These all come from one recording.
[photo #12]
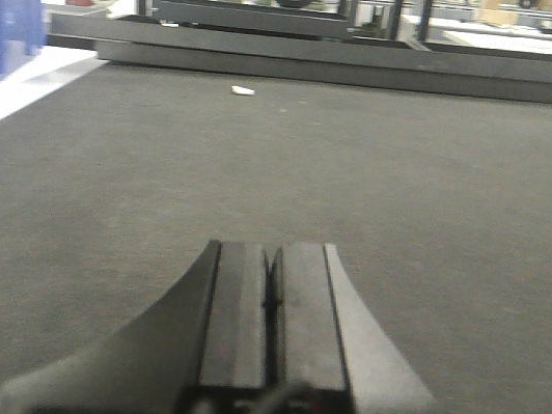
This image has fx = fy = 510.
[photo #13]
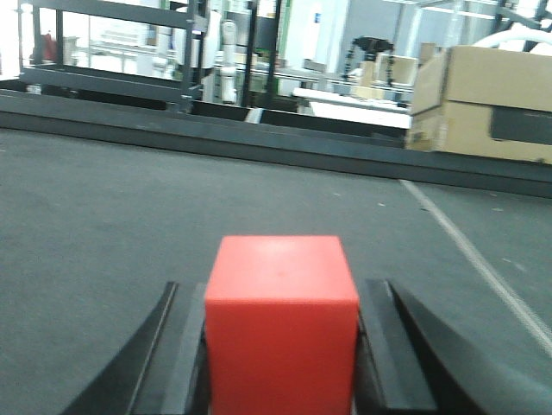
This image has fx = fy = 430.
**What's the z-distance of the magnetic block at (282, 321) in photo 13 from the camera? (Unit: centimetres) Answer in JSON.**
{"answer_cm": 9.3}

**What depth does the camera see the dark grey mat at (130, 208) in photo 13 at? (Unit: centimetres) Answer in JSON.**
{"answer_cm": 71.4}

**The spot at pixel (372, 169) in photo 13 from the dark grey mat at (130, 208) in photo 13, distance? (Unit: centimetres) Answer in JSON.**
{"answer_cm": 62.0}

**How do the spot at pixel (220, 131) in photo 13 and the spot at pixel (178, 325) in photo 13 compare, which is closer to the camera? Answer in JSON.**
{"answer": "spot at pixel (178, 325) in photo 13"}

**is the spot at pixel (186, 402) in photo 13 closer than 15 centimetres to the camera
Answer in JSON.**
{"answer": true}

